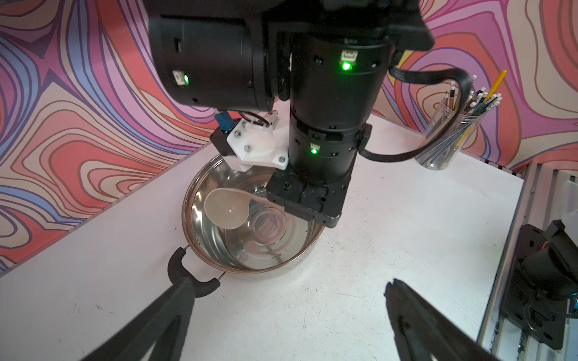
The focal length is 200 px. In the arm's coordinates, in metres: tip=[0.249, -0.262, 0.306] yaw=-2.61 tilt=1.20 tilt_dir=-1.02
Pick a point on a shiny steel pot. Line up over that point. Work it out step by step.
Shiny steel pot: pixel (215, 247)
Where the gripper would land: (301, 347)
Gap right in the picture ≈ -0.151 m
Gap up in the picture ≈ 0.132 m
Picture right, in the arm's axes = (cos(yaw), sin(yaw)) = (cos(-2.61), sin(-2.61)) = (-0.862, -0.507)
Picture up, in the arm's axes = (-sin(yaw), cos(yaw)) = (0.507, -0.862)
Move = gap right * picture right + gap up * picture up = -0.151 * (-0.862, -0.507) + 0.132 * (0.507, -0.862) = (0.197, -0.037) m
Goal = tip + move = (0.249, -0.262) + (0.197, -0.037) = (0.446, -0.299) m
Distance to move = sqrt(0.197^2 + (-0.037)^2) = 0.200 m
Lined up before the move (within 0.02 m)? 0.200 >= 0.02, so no
